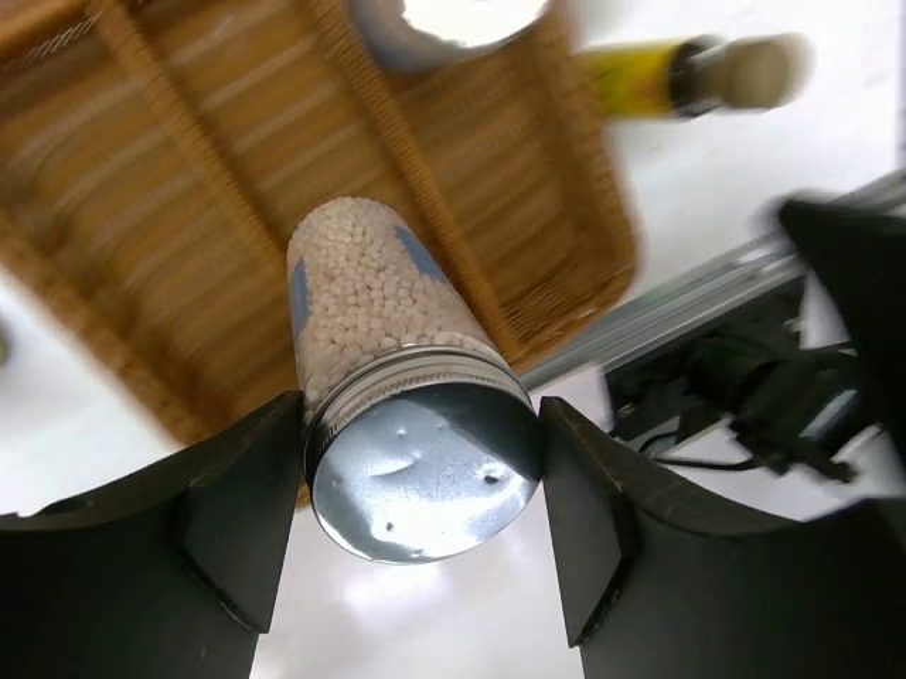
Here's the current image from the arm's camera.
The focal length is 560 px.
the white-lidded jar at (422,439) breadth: 2.1 inches
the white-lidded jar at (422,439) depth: 4.9 inches
